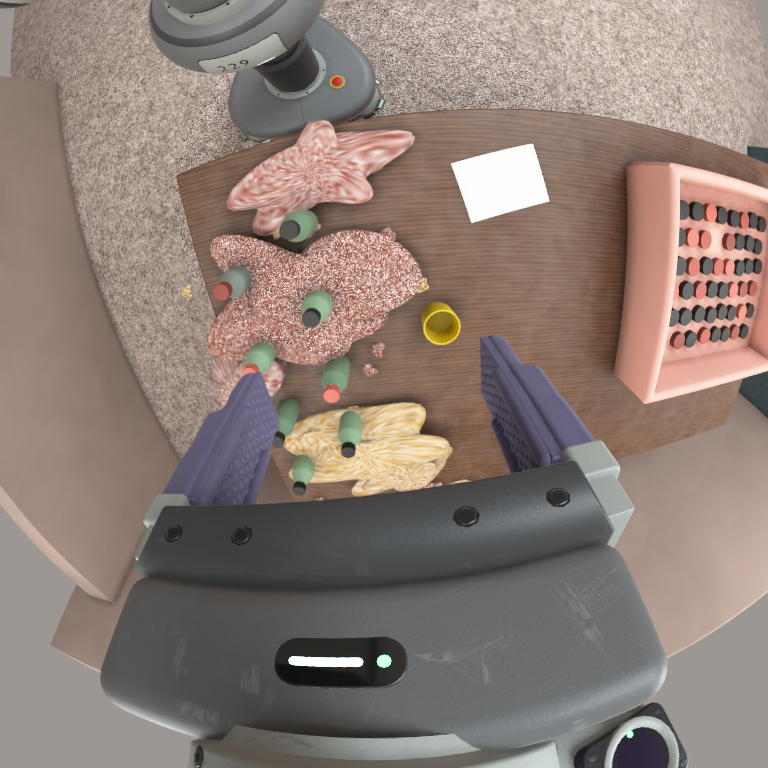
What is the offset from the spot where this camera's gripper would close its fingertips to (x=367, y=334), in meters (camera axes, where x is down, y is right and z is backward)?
(-0.098, -0.028, -0.548)

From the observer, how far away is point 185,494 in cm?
8.6

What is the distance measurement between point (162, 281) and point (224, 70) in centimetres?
120.6

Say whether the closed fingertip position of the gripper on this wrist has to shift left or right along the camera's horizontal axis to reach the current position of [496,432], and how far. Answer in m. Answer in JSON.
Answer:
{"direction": "right", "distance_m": 0.047}

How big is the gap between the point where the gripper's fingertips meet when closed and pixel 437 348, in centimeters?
59.8

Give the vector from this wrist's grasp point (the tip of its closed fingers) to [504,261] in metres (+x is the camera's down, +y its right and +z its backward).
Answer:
(-0.240, 0.242, -0.486)

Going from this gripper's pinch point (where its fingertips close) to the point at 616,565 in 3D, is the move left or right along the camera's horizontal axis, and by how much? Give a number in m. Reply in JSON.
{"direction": "right", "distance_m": 0.042}

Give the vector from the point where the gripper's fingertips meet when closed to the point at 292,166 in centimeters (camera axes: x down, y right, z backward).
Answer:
(-37.2, -15.2, -35.9)

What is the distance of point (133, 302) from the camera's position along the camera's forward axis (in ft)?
4.551

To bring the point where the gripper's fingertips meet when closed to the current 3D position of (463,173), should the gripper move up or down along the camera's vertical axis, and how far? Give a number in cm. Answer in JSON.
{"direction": "up", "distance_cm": 38.0}

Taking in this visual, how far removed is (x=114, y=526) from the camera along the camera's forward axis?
4.017ft

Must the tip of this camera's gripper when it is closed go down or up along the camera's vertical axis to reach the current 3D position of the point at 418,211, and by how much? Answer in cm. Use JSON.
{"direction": "up", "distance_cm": 31.5}

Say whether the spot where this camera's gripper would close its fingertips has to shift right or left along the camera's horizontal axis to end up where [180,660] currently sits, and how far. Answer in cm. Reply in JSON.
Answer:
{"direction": "left", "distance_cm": 2.8}

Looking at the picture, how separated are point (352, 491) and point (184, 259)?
121.2 centimetres

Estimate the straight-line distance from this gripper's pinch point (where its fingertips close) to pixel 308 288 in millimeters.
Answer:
516

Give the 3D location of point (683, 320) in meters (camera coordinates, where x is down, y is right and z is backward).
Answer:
(-0.158, 0.744, -0.645)

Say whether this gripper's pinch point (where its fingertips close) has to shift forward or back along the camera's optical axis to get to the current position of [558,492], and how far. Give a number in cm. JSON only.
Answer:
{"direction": "back", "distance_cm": 9.5}

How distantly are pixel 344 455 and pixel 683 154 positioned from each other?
1053 millimetres

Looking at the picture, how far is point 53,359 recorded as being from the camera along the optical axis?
1025 millimetres

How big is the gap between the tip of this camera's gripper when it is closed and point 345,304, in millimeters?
516
